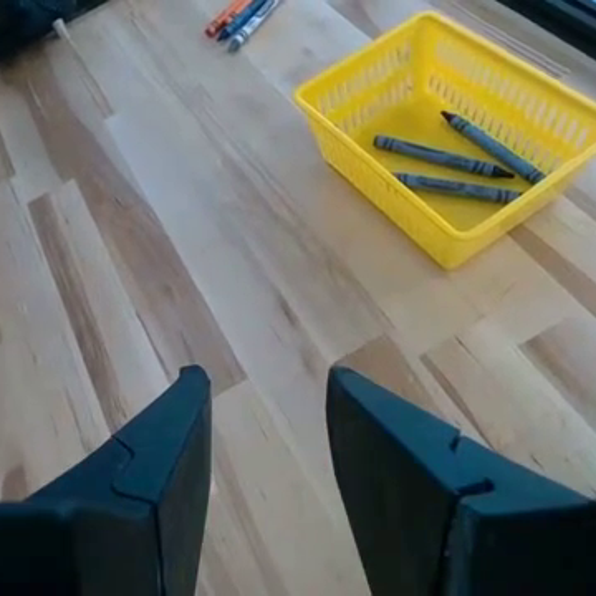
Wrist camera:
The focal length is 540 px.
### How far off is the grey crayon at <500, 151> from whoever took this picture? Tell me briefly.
Somewhere near 34.1 cm.

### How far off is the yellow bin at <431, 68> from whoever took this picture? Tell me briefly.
Somewhere near 36.9 cm.

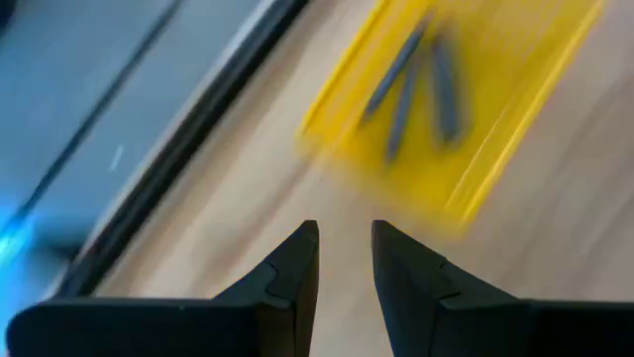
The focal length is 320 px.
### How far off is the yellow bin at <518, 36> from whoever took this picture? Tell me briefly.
Somewhere near 22.4 cm.

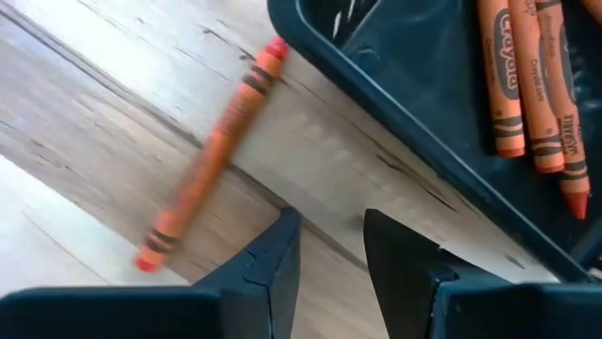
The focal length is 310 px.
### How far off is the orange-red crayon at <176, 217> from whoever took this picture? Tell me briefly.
Somewhere near 10.1 cm.

